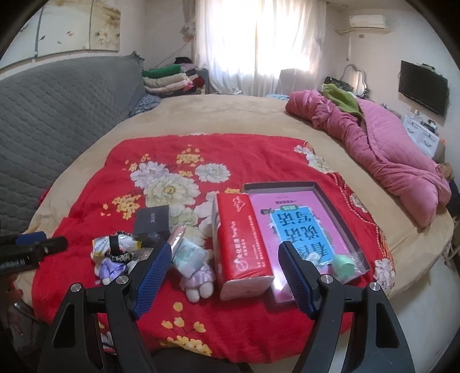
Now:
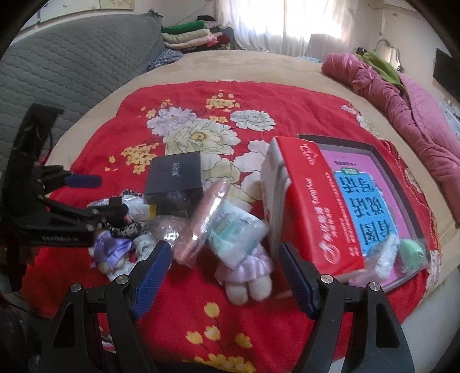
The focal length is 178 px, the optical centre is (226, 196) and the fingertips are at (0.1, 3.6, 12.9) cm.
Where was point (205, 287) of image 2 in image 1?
[173, 292]
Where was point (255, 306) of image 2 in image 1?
[205, 303]
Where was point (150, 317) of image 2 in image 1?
[144, 314]
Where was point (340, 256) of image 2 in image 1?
[248, 267]
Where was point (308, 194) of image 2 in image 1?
[231, 231]
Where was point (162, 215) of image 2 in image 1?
[145, 247]
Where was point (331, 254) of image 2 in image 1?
[242, 266]
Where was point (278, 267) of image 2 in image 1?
[216, 277]
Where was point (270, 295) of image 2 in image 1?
[213, 294]
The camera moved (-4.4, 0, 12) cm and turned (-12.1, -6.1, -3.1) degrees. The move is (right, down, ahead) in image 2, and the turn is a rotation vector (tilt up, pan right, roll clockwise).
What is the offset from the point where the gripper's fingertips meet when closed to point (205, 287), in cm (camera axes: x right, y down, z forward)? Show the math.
Same point in image 1: (173, 292)
Lens distortion: too large to triangulate
Estimated depth: about 18.0 cm
Right of the camera: about -2.3 cm
Down from the camera: about 10.2 cm
Offset = (right, down, depth) - fingertips = (-2.3, 10.2, 18.0) - (0.1, 3.6, 12.9) = (-2.4, 6.6, 5.1) cm
Between the fingers? no
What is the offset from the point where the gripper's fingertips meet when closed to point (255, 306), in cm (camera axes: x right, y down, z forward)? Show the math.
Same point in image 1: (205, 303)
Lens distortion: too large to triangulate
Estimated depth: about 16.3 cm
Right of the camera: about 3.1 cm
Down from the camera: about 11.9 cm
Offset = (right, down, depth) - fingertips = (3.1, 11.9, 16.3) - (0.1, 3.6, 12.9) = (3.0, 8.3, 3.4) cm
Between the fingers? no
